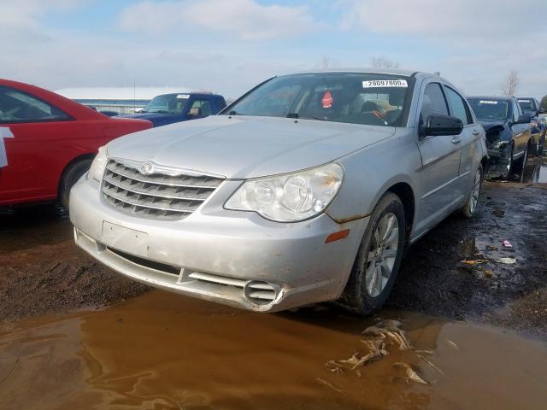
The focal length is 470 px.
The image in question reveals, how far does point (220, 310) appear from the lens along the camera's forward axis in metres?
2.89

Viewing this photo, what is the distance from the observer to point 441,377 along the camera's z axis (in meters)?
2.28

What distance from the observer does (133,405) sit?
198cm

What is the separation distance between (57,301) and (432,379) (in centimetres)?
229

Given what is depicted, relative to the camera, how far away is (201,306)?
2.95 metres

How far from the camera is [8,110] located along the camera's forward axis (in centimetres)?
434

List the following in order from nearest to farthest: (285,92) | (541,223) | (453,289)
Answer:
(453,289)
(285,92)
(541,223)

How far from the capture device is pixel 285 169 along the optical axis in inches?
93.7

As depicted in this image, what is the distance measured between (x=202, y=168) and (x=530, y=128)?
10820 millimetres

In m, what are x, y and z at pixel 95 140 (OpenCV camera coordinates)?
(-1.83, -0.66, 4.77)

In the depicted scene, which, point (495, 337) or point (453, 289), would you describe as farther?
point (453, 289)

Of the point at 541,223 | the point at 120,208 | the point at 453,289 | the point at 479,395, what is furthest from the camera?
the point at 541,223

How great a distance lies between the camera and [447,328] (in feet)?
9.14

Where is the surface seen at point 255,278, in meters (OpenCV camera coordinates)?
(-0.09, 0.35, 2.22)

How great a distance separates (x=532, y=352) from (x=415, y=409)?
94cm

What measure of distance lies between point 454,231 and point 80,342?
12.4 feet

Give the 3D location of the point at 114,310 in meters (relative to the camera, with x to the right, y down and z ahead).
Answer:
(-0.98, 0.65, 2.89)

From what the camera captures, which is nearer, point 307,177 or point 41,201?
point 307,177

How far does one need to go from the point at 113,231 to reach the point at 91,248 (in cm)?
39

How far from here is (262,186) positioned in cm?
235

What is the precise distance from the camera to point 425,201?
3461 mm

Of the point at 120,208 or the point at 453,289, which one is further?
the point at 453,289

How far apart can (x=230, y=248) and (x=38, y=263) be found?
2.17 metres
